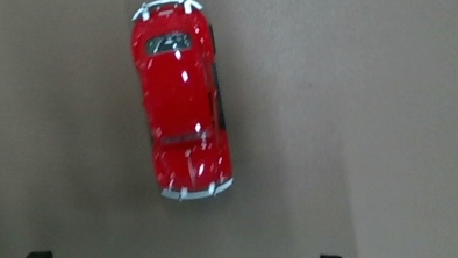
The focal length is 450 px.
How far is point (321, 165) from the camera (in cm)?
27.8
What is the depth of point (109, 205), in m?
0.281
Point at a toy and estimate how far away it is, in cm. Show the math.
Location: (172, 31)
Opposite edges: (143, 104), (219, 93)
Span in pixels = √((219 - 143)² + (104 - 93)²) = 77 px
True span ≈ 4.2 cm
Depth = focal length · true span / span in pixels = 450 · 4.2 / 77 = 24.5 cm
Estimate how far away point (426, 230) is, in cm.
28.5
